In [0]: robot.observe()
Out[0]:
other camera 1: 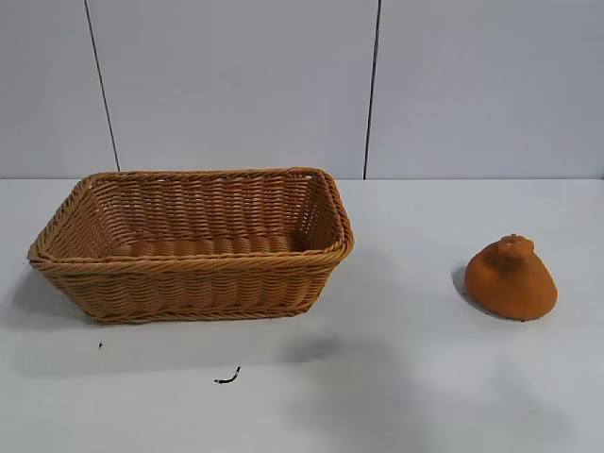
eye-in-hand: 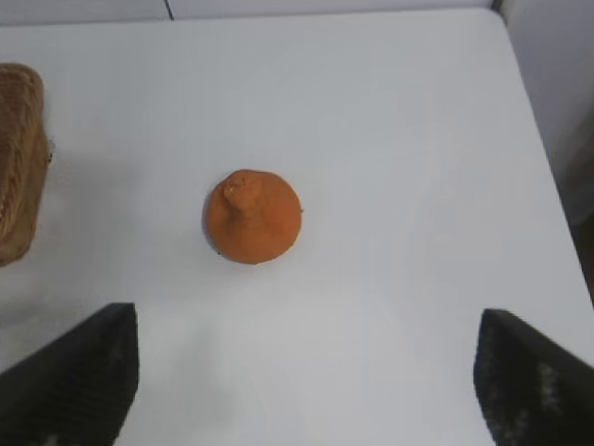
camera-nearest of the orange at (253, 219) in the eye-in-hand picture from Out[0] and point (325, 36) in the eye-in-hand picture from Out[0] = the orange at (253, 219) in the eye-in-hand picture from Out[0]
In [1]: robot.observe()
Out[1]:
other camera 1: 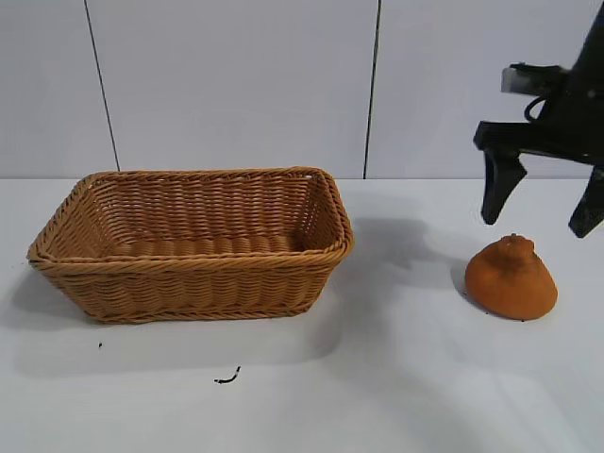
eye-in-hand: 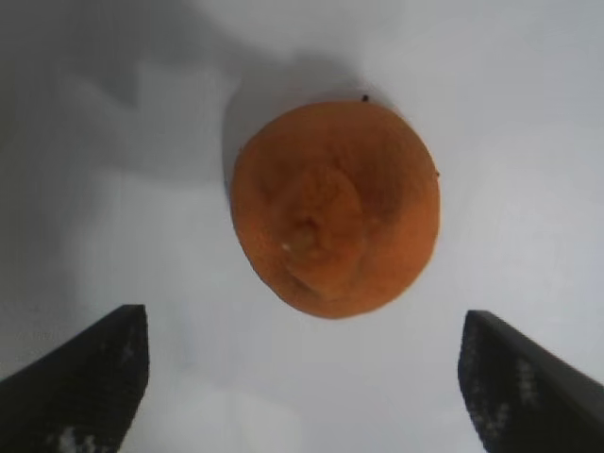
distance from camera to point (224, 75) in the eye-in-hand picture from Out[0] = 49.8cm
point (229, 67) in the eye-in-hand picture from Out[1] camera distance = 17.2cm
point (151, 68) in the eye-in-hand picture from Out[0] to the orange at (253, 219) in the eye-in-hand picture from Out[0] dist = 20.6cm
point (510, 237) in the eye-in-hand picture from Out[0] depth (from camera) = 41.7cm
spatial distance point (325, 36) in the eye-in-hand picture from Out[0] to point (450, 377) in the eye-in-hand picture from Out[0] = 33.0cm
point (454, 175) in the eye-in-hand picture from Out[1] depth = 17.3cm
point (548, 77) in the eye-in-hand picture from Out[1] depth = 16.2cm
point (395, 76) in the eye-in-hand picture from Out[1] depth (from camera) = 16.7cm
